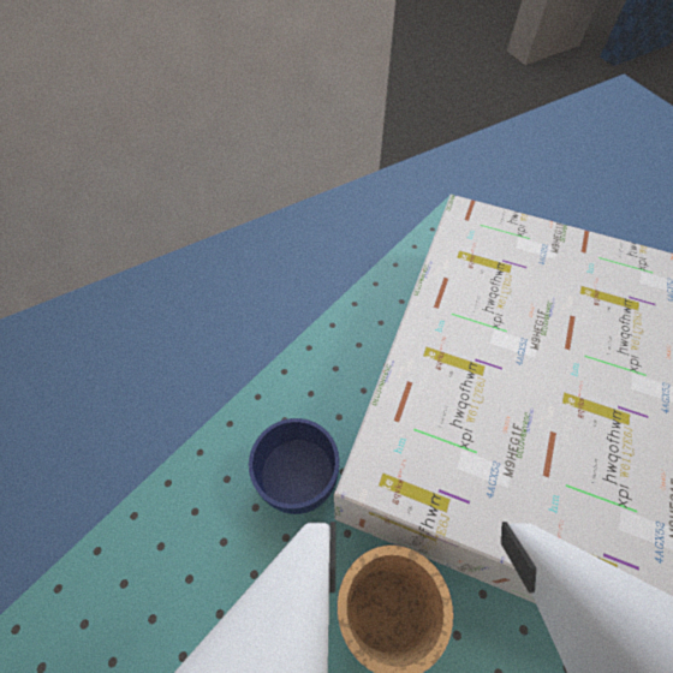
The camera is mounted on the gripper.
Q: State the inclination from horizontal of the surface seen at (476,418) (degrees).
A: 0
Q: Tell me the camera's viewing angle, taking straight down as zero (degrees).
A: 31
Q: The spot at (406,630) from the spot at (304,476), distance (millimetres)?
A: 65
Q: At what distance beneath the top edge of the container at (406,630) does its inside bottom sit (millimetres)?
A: 34
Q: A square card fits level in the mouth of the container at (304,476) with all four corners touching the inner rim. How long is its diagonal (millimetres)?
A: 31
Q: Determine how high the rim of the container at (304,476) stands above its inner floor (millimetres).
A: 18
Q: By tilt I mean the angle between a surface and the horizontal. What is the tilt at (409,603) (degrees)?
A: 0
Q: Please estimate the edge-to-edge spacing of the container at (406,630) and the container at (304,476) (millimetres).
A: 25
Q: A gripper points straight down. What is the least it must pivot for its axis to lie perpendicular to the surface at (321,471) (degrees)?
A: 0
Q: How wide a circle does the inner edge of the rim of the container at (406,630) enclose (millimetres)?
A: 29
